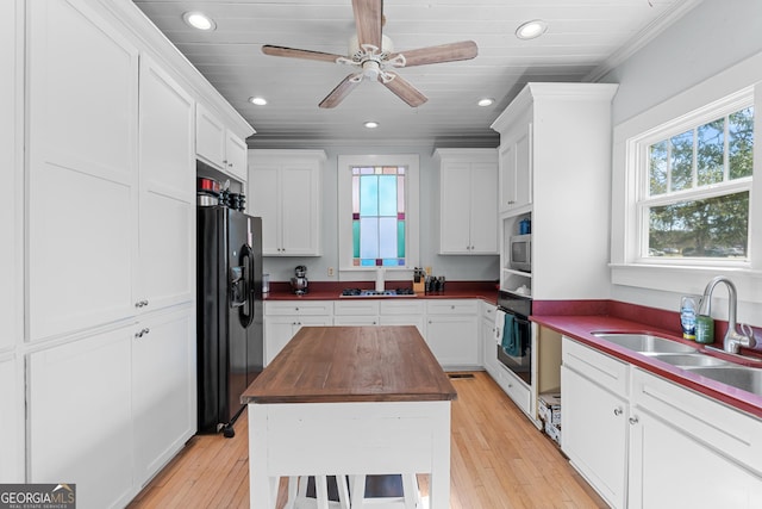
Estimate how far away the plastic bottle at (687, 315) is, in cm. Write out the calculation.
Endpoints: (687, 296), (687, 339)
Physical span ≈ 23.5 cm
Span in the image = 339 − 296 = 43 px
Focal length ≈ 350 px
Distance from the camera = focal length × physical span / span in the image = 350 × 23.5 / 43 = 191.3 cm
